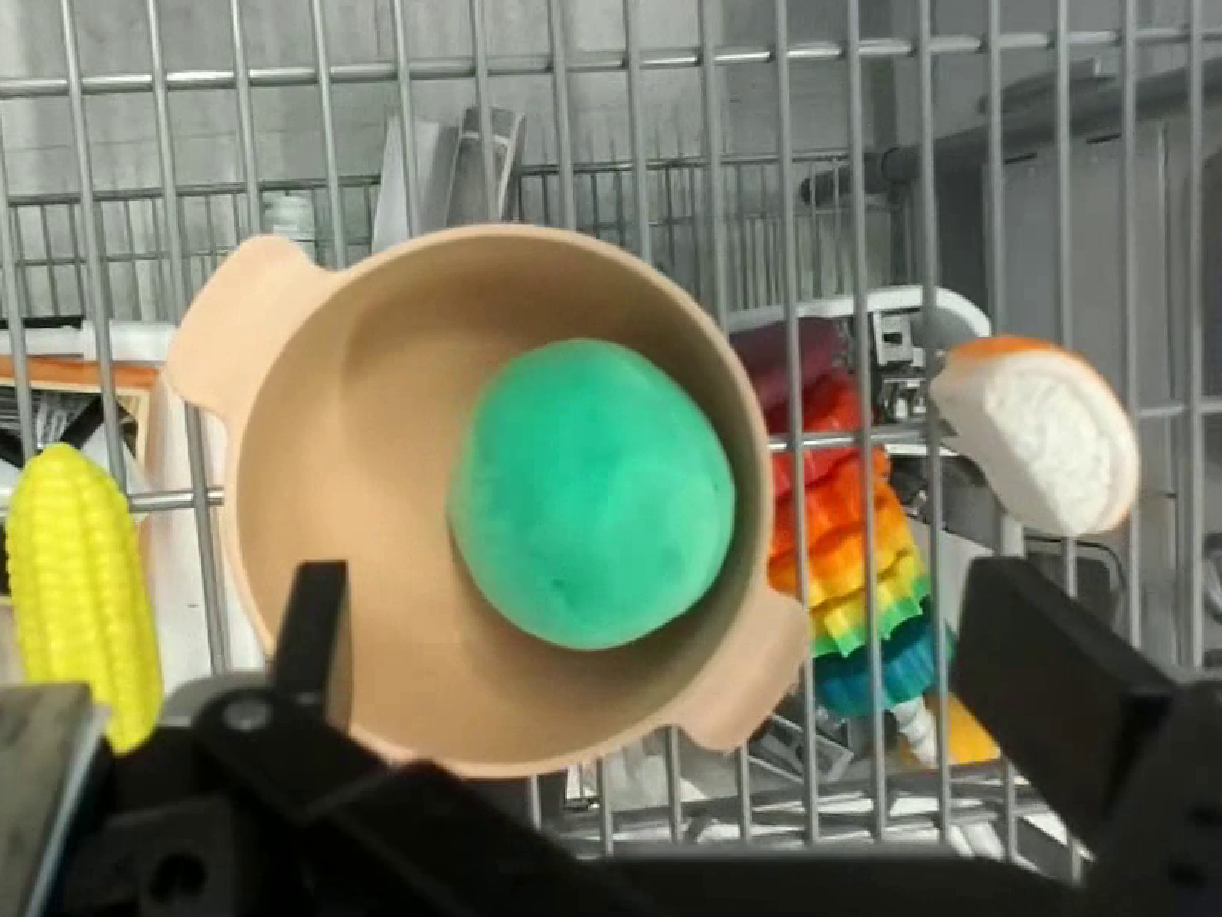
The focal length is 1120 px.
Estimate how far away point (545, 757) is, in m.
0.270
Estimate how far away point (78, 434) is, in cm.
65.4
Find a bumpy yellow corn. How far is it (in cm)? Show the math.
Pixel: (83, 616)
Endpoints: (14, 609), (144, 589)
Apparent span = √((144 - 14)² + (609 - 589)²) = 132 px
True span ≈ 3.0 cm
Distance from the camera = focal length × true span / apparent span = 1120 × 3.0 / 132 = 25.5 cm
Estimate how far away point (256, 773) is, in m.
0.103
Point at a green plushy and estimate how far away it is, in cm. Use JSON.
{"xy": [593, 473], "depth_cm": 24.8}
